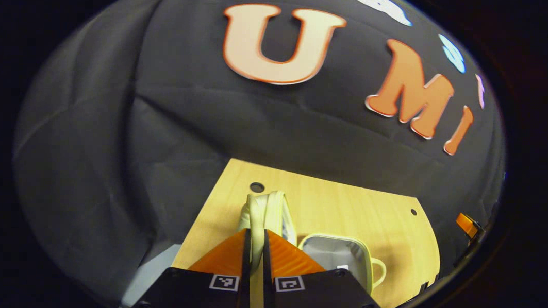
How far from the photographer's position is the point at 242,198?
21.93 inches

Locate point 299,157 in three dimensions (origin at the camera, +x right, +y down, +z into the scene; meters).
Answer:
(0.098, 0.014, 0.633)

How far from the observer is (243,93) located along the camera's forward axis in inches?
19.55

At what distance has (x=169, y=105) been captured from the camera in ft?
1.675

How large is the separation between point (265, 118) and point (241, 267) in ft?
1.742

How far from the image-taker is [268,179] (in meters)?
0.676

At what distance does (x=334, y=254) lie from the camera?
369 mm

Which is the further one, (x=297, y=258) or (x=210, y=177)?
(x=210, y=177)

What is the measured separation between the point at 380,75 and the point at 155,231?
1349 mm

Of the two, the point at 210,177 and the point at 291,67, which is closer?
the point at 291,67

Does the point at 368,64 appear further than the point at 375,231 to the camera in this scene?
No

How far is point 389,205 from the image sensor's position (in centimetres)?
65.4

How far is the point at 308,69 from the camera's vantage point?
16.03 inches

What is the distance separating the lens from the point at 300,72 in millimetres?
419

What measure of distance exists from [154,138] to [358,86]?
0.769m

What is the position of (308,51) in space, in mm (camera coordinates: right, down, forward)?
(102, -321, 368)

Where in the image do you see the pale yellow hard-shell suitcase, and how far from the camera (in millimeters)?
(341, 252), 372 millimeters

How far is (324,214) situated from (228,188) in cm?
38.1

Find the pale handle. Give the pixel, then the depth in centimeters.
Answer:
(255,220), 14.3 centimeters
